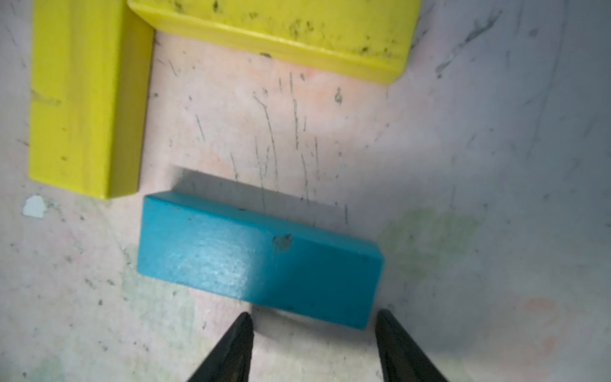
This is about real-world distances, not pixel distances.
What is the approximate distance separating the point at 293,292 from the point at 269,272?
11mm

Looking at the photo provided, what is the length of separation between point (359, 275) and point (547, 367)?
0.10 metres

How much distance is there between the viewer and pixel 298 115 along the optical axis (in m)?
0.09

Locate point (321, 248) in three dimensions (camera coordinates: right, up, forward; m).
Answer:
(0.005, -0.017, 0.079)

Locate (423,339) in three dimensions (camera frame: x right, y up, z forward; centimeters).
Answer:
(5.3, -6.1, 9.8)

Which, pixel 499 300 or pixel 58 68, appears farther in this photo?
pixel 499 300

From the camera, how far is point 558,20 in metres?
0.08

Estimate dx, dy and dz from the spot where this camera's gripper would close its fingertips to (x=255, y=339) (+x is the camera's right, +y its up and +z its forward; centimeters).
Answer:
(-2.6, -1.2, 0.7)

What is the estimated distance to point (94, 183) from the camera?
78 millimetres

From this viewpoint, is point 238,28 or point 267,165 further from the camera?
point 267,165

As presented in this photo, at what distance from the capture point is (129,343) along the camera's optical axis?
106mm

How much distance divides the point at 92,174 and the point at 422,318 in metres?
0.14

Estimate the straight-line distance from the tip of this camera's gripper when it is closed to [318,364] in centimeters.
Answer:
2.5

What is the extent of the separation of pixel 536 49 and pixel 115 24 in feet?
0.48

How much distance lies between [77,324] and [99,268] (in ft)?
0.10

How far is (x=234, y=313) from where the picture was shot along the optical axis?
10.1cm

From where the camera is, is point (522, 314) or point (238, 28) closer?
point (238, 28)

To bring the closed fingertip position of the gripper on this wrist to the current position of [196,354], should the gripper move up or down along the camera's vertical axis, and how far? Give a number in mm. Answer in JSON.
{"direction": "down", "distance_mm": 21}

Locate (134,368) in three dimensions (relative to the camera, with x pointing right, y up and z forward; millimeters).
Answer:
(-88, -80, 108)

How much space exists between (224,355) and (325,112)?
89mm

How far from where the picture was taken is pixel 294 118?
86mm

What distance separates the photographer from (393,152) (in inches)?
3.42

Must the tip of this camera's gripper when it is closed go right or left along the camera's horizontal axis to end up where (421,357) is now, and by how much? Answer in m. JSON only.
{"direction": "right", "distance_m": 0.035}

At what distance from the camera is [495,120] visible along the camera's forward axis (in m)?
0.08

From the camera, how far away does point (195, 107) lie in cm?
8.7
